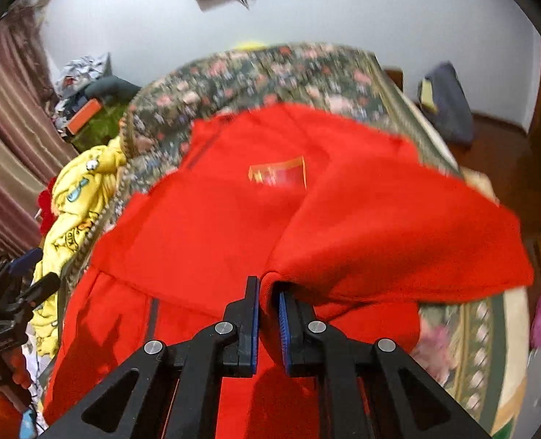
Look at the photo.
Prompt: Is point (143,274) or point (272,379) the nearer one?
Response: Point (272,379).

Prompt: What's the z-distance of point (436,149) from the camera? (in inches) No need to be exact.
Response: 10 inches.

Prompt: Give me the depth of point (164,87). (in inches) No need to be exact.
Response: 20 inches.

Prompt: Can you estimate how far point (94,128) is from point (143,274)? (in inches) No need to be exact.
Response: 59 inches.

